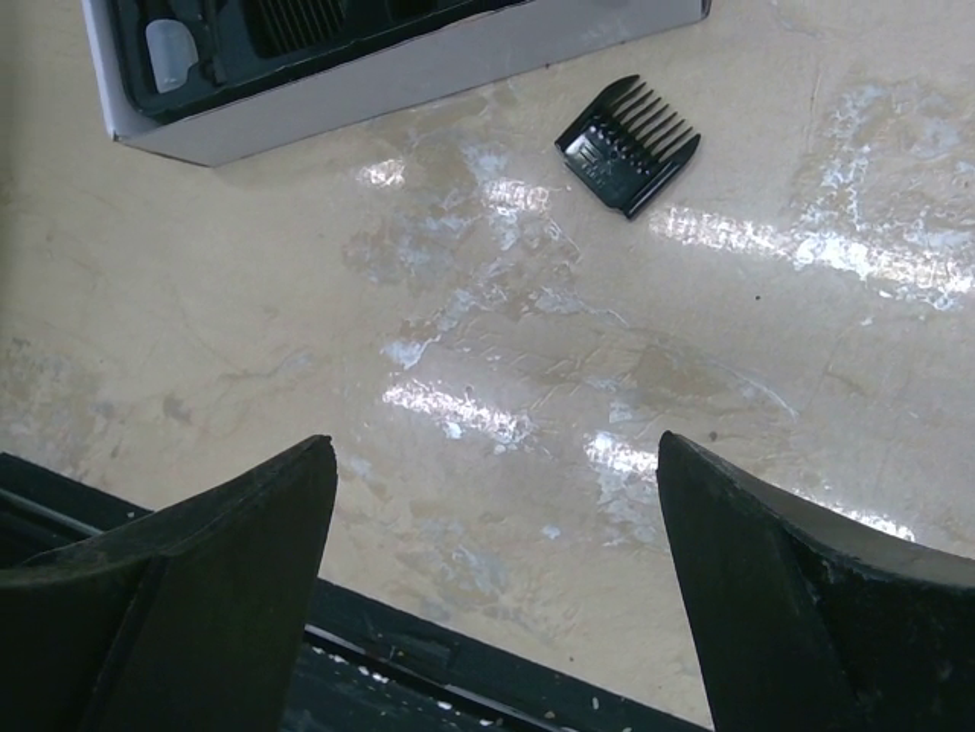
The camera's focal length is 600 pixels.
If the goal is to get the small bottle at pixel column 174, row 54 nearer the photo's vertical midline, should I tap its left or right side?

left

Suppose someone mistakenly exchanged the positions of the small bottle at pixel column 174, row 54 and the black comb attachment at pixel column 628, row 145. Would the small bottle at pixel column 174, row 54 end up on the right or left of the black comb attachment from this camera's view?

right

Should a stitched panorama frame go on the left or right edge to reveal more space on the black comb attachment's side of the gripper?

right

